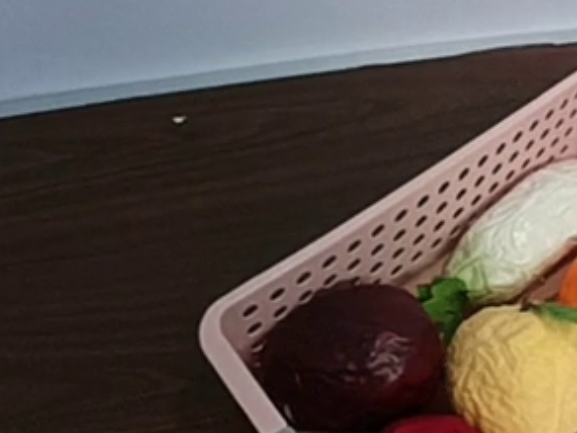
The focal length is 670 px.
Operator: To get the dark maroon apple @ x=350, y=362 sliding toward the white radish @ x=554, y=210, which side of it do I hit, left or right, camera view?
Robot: left
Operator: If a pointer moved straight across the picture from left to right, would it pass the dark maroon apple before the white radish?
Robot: yes
